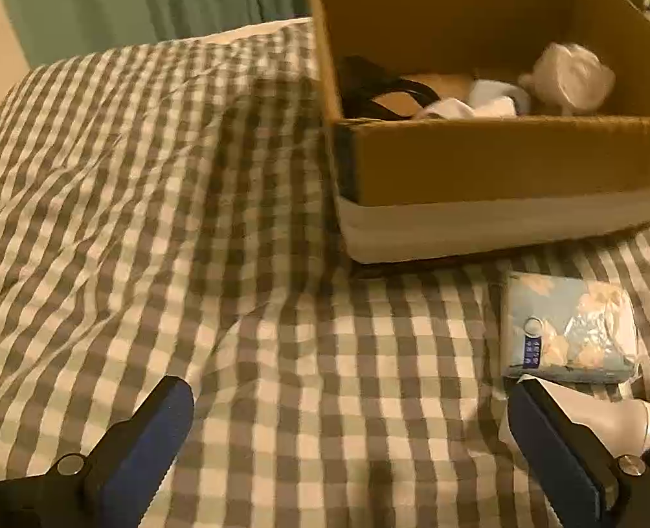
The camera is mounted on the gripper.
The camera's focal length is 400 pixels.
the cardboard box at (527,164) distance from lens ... 13.5 cm.
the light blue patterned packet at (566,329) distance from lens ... 15.7 cm.
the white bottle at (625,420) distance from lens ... 12.3 cm.
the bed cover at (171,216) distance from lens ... 22.3 cm.
